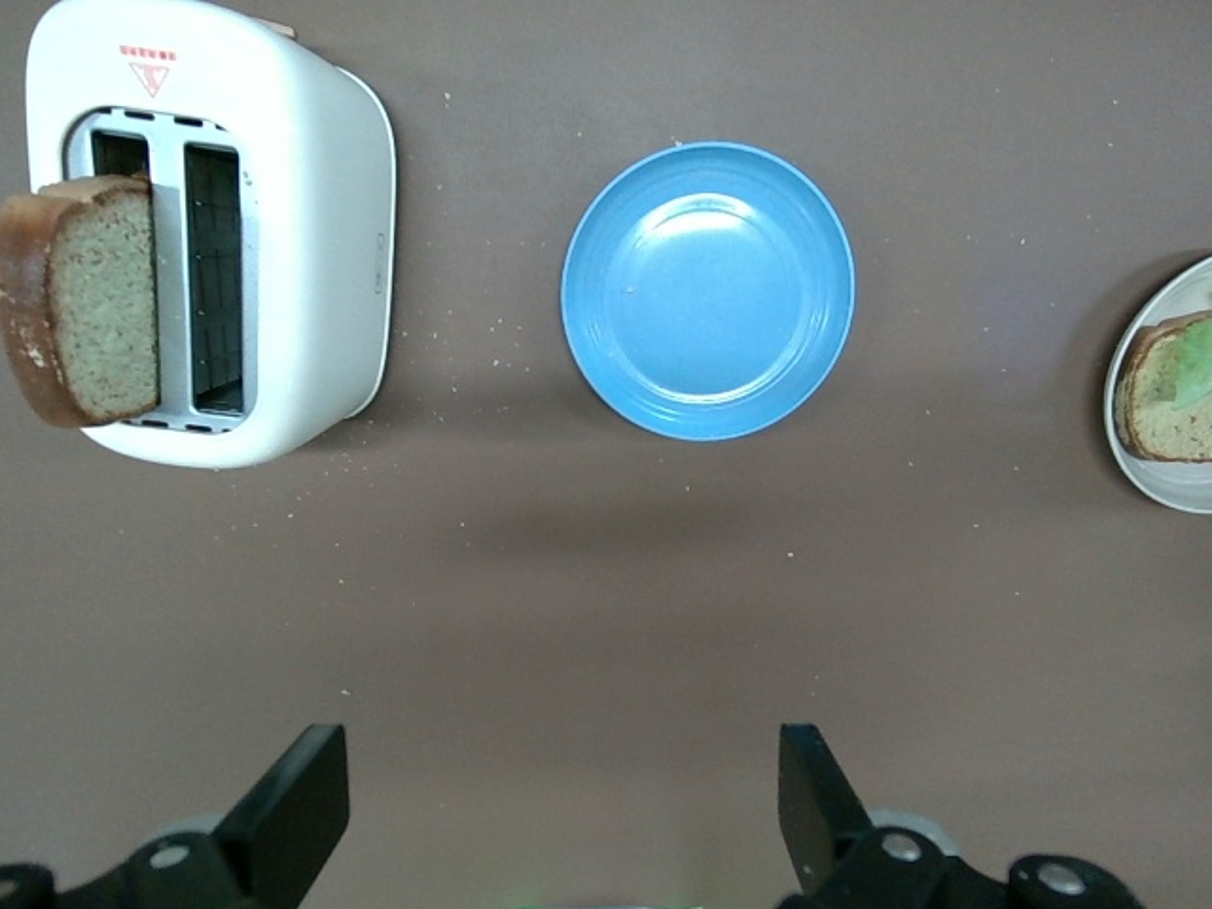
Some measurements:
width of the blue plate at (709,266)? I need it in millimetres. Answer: 196 mm
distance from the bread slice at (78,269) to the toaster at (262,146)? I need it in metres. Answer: 0.096 m
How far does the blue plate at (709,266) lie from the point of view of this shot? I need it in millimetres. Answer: 506 mm
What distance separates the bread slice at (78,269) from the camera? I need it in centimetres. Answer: 30.2 cm
